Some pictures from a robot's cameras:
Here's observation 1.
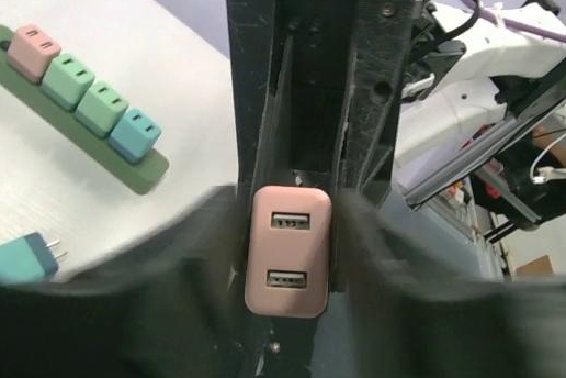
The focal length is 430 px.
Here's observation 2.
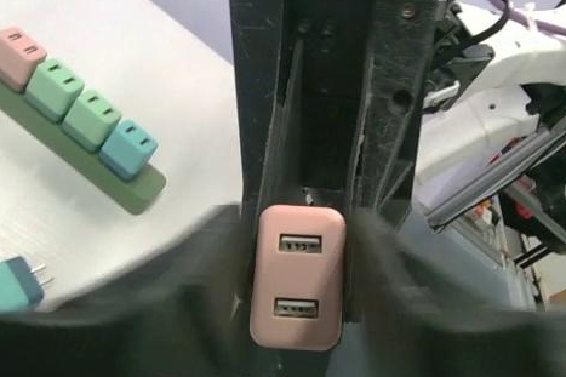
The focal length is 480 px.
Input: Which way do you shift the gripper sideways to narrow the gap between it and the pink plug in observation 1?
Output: left
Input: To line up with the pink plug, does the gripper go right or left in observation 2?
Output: left
